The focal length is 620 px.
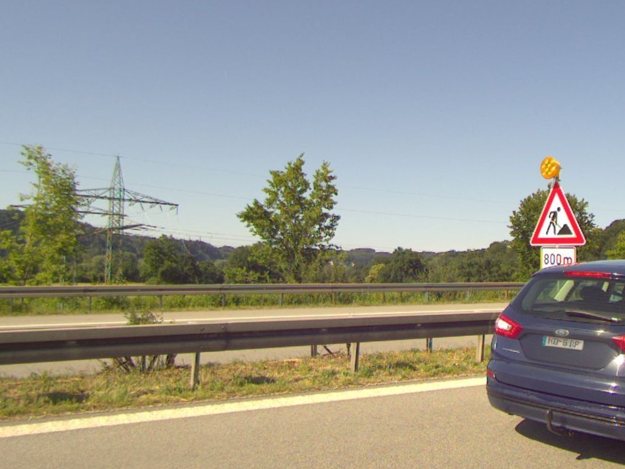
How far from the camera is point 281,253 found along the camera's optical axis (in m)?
28.0

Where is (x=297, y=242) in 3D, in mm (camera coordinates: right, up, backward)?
(-587, -347, -27463)

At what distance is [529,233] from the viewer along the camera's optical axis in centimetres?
1035

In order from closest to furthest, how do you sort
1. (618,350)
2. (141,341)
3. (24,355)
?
(618,350), (24,355), (141,341)

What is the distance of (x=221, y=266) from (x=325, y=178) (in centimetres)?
630

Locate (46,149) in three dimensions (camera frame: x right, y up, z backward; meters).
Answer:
(-9.45, 2.92, -23.27)

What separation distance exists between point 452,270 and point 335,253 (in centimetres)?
642

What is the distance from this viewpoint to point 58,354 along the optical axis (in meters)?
6.03

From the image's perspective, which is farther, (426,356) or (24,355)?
(426,356)

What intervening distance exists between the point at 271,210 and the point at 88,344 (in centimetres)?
2234

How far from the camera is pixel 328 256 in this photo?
2466 cm

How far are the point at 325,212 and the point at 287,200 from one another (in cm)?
239

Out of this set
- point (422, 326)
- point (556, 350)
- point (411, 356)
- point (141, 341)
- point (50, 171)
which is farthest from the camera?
point (50, 171)

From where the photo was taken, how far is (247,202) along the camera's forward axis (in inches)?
1102

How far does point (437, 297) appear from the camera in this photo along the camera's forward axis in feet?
76.6

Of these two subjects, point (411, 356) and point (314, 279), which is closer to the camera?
point (411, 356)

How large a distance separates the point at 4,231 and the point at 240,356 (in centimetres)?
1644

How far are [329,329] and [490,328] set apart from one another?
2.62 meters

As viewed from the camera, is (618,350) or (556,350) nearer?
(618,350)

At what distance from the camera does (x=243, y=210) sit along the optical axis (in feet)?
91.7

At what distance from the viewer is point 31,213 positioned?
21849 mm

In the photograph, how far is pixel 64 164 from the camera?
2343cm

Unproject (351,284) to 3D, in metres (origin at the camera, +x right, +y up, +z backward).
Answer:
(1.43, -1.72, -22.23)
